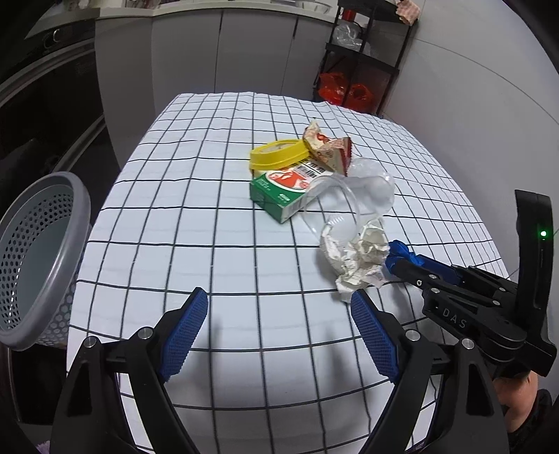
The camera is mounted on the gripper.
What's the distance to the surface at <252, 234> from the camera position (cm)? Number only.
20.7
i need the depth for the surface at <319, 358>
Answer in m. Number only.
0.147
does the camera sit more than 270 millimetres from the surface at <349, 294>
nope
